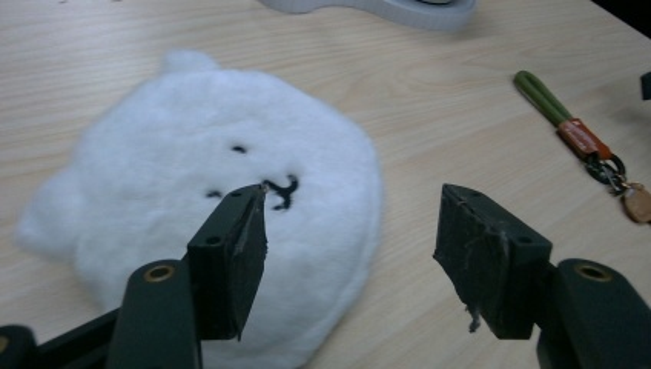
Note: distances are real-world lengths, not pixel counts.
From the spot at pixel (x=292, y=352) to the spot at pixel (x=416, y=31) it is 29.8 centimeters.
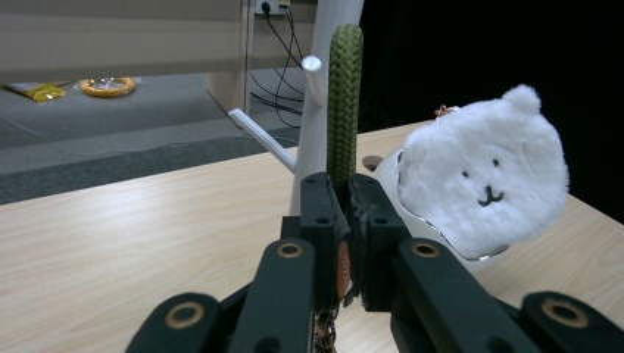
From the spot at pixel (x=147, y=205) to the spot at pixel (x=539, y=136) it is 37.3 centimeters.
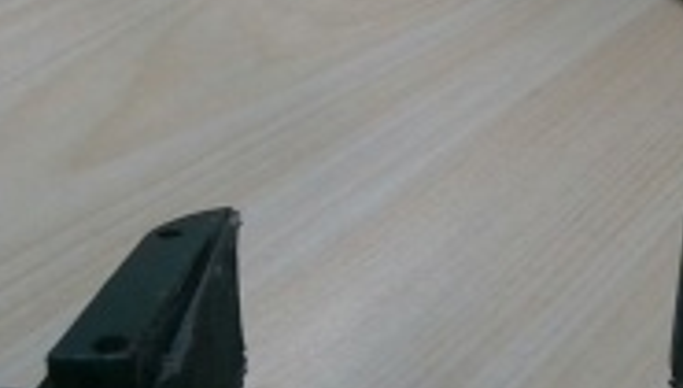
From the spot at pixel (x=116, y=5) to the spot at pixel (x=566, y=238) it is 13.4 centimeters.
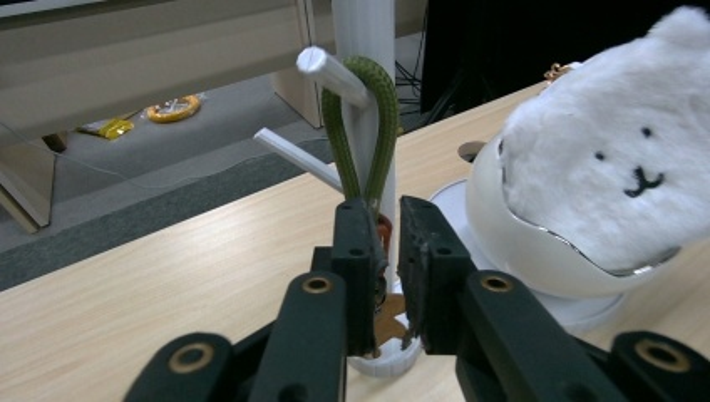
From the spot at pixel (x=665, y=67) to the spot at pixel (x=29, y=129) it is 158.4 centimeters.
